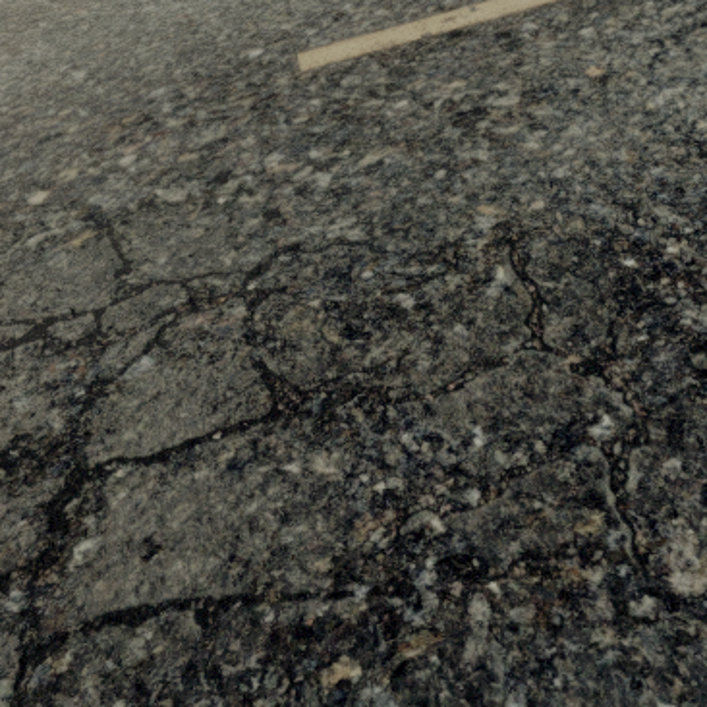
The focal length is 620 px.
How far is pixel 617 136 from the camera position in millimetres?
2013

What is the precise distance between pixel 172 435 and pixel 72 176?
144cm

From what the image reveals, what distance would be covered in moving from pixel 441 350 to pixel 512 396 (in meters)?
0.24

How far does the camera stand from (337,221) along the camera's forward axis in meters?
2.07

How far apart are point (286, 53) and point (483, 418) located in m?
2.14

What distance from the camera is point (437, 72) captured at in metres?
2.47

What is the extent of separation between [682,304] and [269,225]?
1324 millimetres

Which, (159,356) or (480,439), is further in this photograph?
(159,356)

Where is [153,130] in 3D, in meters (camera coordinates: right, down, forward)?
(-0.86, -0.98, 2.65)

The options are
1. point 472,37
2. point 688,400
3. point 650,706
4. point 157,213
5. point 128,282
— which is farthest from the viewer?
point 472,37

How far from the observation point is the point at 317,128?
2.41m

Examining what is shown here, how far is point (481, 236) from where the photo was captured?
1883 millimetres

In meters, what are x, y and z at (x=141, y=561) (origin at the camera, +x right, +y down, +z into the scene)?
(-0.49, 0.48, 1.55)

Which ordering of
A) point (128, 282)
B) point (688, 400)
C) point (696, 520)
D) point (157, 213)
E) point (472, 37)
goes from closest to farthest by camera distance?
1. point (696, 520)
2. point (688, 400)
3. point (128, 282)
4. point (157, 213)
5. point (472, 37)

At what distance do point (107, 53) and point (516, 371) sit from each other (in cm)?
293

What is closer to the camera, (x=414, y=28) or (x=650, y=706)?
(x=650, y=706)

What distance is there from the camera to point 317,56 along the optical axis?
9.00ft

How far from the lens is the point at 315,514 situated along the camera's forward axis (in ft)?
4.98

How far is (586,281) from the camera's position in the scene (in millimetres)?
1709

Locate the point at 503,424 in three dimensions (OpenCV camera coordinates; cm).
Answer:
(37, 17, 153)

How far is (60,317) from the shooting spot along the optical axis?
2.08 metres

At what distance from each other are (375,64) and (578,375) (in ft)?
5.76

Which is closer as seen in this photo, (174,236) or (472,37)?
(174,236)
